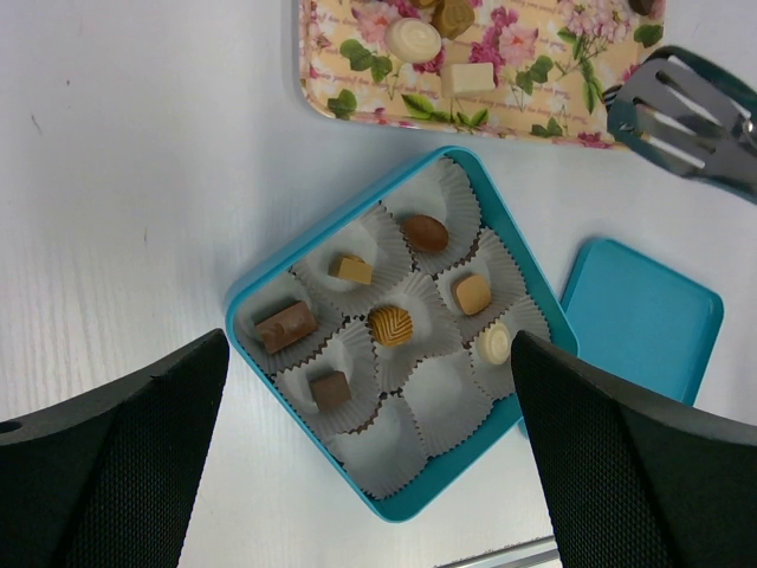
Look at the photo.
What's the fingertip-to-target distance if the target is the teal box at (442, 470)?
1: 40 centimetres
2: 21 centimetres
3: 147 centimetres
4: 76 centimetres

2

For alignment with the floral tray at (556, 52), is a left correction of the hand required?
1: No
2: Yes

1

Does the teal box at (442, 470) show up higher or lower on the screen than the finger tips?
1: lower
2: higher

1

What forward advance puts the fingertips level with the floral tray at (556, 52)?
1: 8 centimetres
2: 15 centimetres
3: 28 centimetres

3

